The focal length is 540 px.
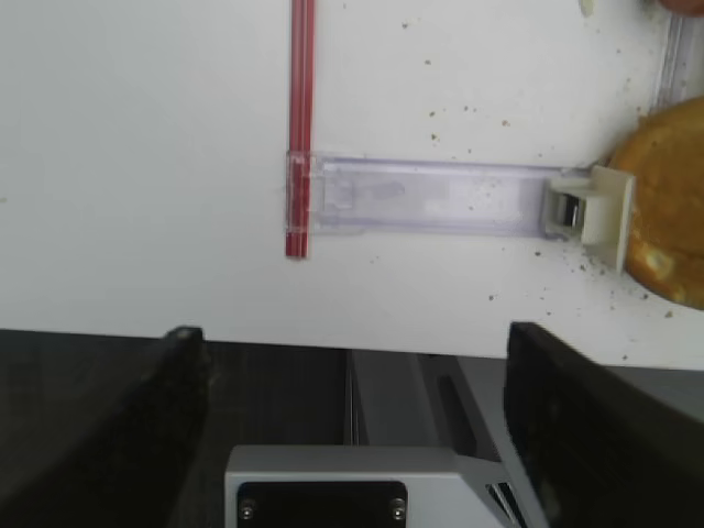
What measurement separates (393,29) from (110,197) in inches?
6.07

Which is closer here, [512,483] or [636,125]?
[636,125]

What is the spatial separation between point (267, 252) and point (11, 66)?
143 mm

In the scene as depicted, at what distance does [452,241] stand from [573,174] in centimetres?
6.3

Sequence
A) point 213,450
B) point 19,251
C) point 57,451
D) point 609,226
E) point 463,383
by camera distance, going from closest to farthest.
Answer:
point 57,451, point 609,226, point 19,251, point 463,383, point 213,450

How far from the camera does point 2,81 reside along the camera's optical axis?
0.25 meters

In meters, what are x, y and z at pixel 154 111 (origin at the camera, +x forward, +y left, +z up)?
(0.250, 0.092, 0.059)

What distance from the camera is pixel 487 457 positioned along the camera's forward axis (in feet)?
1.71

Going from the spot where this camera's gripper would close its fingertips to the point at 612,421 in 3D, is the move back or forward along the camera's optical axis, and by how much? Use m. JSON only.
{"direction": "back", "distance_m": 0.042}

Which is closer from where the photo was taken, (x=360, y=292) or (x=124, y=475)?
(x=124, y=475)

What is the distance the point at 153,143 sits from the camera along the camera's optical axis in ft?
0.83

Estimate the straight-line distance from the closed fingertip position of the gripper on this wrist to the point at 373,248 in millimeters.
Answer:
146

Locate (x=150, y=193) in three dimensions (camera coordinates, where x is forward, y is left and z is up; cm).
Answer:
(25.9, 9.7, 2.2)

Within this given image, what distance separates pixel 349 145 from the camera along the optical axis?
253 millimetres

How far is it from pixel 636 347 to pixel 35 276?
30.3cm

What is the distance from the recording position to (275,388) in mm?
1110

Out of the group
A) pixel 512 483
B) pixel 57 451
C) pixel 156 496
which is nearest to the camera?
pixel 57 451

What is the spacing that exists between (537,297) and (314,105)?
14.5 cm

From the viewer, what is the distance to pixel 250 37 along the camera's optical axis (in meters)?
0.24

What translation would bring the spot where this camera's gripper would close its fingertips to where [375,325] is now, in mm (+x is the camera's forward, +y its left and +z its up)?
(153, -10, -16)

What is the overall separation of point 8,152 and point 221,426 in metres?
0.99

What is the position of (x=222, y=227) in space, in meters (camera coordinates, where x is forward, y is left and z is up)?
(0.263, 0.064, 0.006)

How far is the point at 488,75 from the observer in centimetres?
24.6

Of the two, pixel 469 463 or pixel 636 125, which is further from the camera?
pixel 469 463

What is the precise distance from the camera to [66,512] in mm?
62

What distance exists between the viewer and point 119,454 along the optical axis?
0.08 metres

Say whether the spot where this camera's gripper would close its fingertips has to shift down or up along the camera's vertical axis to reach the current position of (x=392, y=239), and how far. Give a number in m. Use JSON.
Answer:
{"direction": "up", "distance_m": 0.028}
